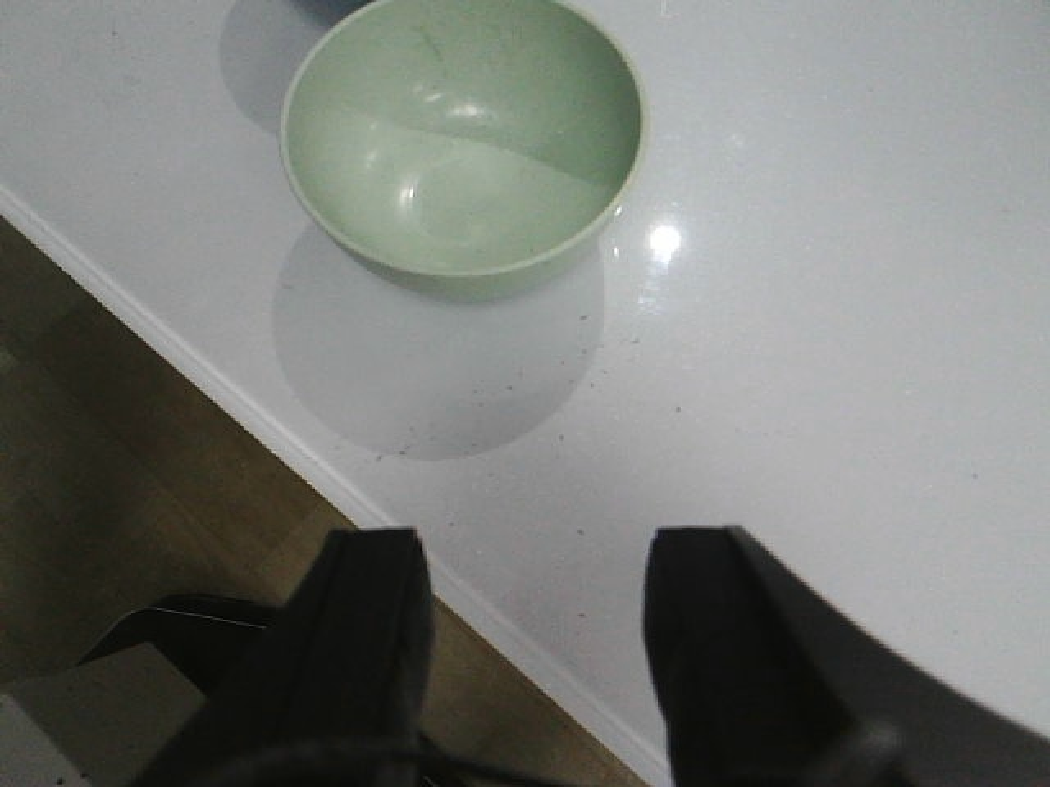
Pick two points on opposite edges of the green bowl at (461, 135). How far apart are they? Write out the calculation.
True span ≈ 12.7 cm
Edges: (281, 146), (639, 146)
Apparent span = 639 - 281 = 358 px
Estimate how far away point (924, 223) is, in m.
0.348
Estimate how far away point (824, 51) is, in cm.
38.8
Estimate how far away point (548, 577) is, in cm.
29.1
